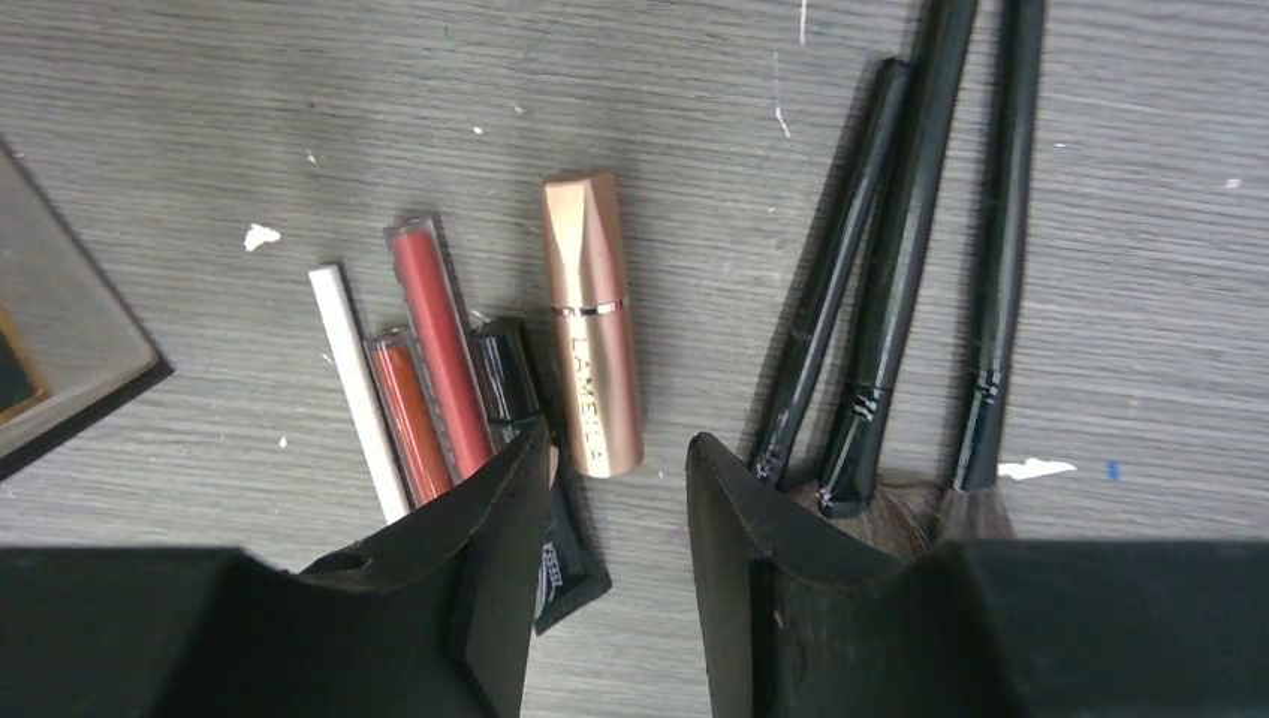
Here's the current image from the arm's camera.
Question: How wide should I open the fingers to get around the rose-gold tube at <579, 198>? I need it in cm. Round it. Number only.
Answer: 2

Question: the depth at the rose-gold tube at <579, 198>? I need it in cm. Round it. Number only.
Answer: 15

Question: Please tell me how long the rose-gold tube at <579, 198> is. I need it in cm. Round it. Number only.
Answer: 8

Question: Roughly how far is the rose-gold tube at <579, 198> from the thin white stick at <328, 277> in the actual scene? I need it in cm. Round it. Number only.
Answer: 7

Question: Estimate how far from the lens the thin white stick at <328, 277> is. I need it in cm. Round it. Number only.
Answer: 17

